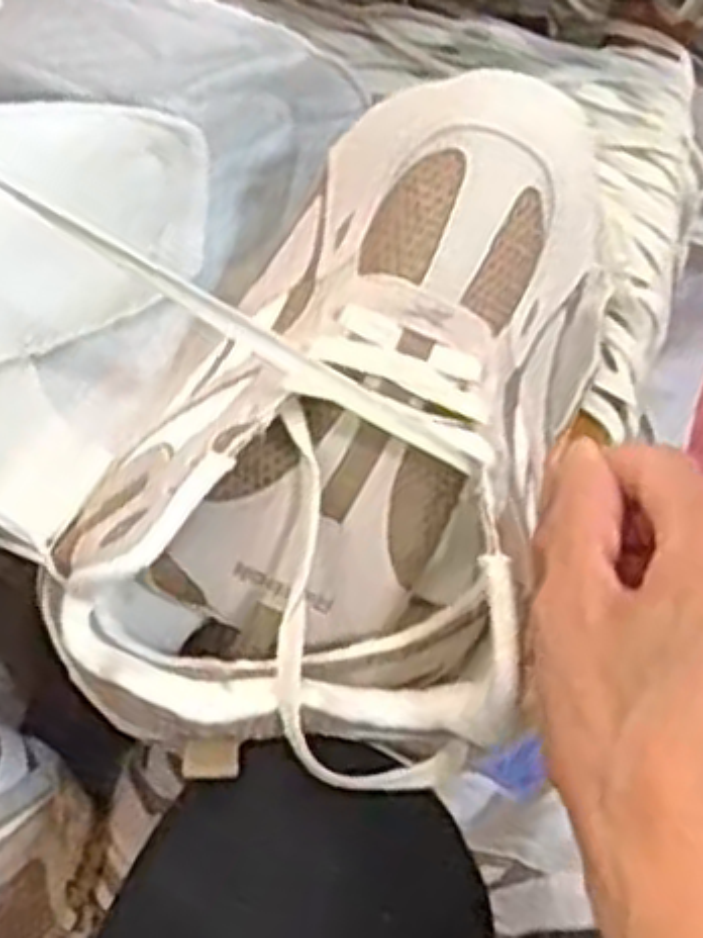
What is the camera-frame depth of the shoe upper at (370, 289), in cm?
43.1
